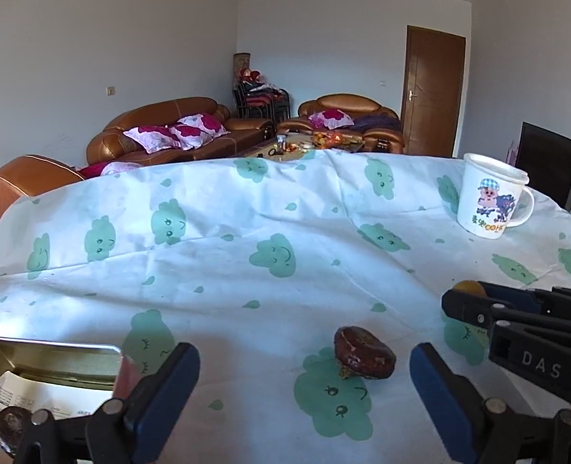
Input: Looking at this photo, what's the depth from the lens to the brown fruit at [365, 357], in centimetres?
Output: 14.9 centimetres.
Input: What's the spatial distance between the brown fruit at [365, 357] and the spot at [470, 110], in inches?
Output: 172.4 inches.
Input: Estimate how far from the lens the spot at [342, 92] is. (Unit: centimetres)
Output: 387.5 centimetres.
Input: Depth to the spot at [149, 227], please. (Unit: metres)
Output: 0.316 metres.
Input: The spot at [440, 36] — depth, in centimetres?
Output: 303.6 centimetres.
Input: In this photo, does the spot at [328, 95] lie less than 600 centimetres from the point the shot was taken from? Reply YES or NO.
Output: YES.
